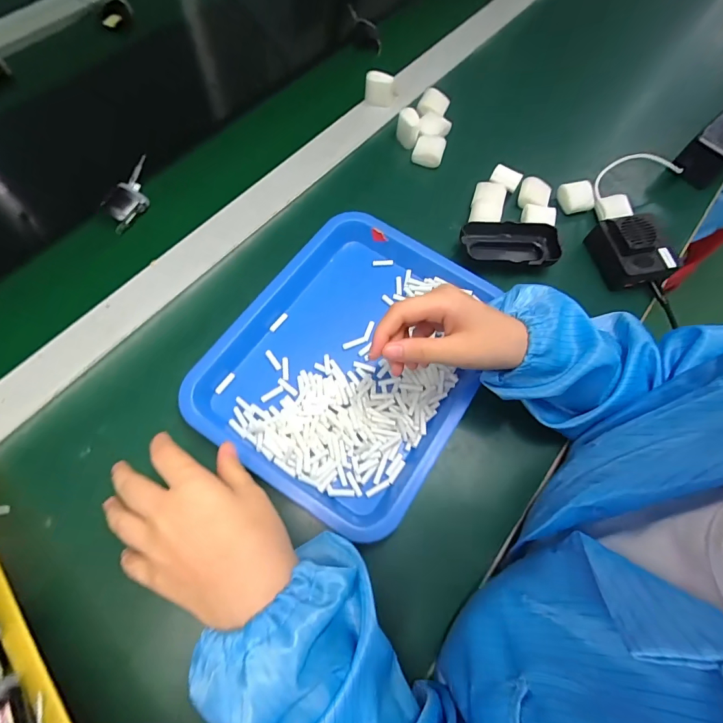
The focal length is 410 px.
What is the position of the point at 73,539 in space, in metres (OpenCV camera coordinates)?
(-0.236, 0.146, 0.336)

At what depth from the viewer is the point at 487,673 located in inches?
9.07

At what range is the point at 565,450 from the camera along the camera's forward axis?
392 millimetres

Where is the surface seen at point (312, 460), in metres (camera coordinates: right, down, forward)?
(-0.043, 0.087, 0.361)

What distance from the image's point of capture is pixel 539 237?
481 mm

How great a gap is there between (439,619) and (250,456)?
20.4cm

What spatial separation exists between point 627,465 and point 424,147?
17.36 inches

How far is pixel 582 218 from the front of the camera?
1.680 feet

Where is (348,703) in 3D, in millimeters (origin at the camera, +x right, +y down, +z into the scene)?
(-6, 174, 209)

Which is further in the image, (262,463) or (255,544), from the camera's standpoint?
(262,463)

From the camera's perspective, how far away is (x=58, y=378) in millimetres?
396

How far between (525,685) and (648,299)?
0.44 metres

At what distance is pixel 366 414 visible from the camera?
38.3 cm

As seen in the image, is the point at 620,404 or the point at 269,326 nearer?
the point at 620,404

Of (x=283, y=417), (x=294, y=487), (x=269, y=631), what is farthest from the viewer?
(x=283, y=417)

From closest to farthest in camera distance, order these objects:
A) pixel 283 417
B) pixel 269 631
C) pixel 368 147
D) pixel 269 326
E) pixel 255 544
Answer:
1. pixel 269 631
2. pixel 255 544
3. pixel 283 417
4. pixel 269 326
5. pixel 368 147

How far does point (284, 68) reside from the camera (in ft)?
3.83

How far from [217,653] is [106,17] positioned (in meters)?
0.84

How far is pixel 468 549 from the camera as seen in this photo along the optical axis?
1.206 ft

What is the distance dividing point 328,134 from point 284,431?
15.72 inches

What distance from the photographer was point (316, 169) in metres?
0.52

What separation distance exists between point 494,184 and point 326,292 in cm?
24.9

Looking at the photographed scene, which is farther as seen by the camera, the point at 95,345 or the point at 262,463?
the point at 95,345
